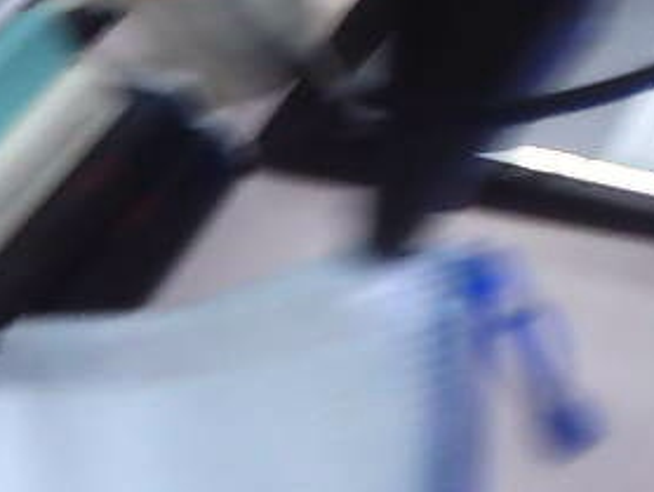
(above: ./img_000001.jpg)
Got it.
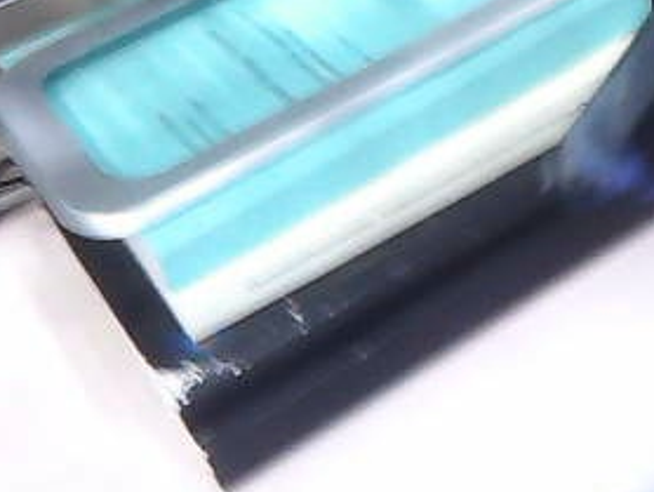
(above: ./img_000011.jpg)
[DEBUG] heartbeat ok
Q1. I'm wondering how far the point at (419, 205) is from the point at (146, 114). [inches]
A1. 4.7 inches

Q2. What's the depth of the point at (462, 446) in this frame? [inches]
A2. 16.6 inches

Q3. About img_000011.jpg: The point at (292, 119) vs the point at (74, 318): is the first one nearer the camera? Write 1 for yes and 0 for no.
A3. 1

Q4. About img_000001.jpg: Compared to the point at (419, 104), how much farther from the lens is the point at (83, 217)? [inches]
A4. 8.2 inches

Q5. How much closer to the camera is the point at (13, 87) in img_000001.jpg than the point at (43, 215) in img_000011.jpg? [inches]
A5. 6.1 inches

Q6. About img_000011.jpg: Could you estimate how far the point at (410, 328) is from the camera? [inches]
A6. 17.3 inches

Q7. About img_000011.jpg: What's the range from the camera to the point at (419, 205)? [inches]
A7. 17.7 inches

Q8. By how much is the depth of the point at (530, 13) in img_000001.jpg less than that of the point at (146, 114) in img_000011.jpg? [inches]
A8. 9.9 inches

